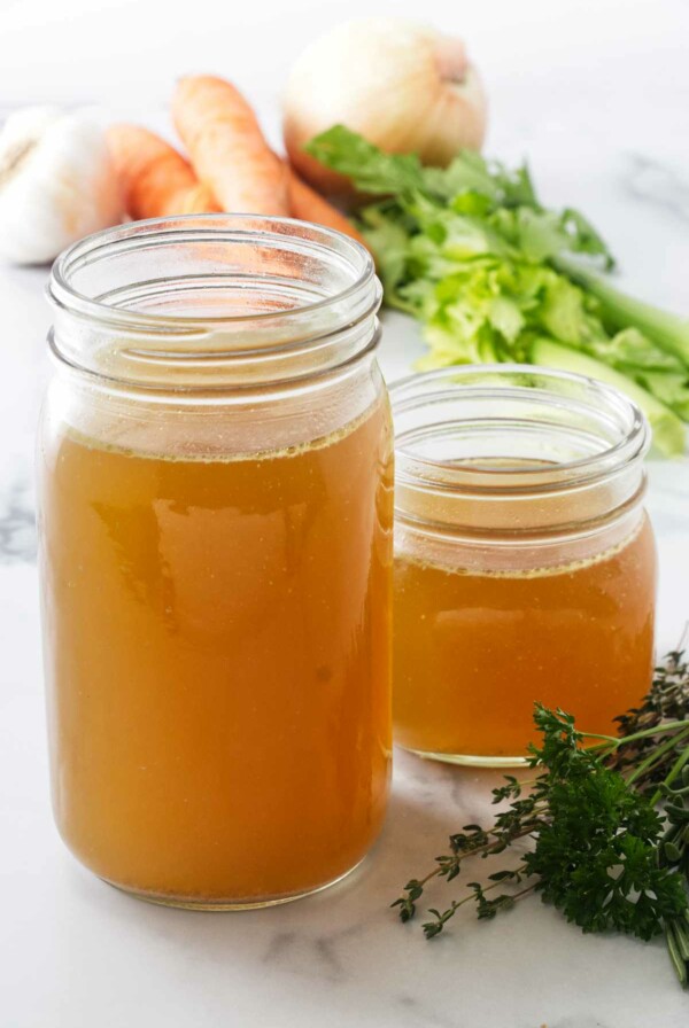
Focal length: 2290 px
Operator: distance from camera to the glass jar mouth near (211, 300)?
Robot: about 24.2 inches
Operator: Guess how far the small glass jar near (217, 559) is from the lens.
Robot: about 22.1 inches
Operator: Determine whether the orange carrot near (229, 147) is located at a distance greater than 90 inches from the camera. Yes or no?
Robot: no
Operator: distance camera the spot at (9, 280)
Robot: about 40.6 inches
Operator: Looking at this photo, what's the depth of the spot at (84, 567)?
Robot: about 22.5 inches
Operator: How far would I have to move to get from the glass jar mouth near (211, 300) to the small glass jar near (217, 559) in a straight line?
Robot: about 3.4 inches
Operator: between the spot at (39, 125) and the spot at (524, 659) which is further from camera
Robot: the spot at (39, 125)
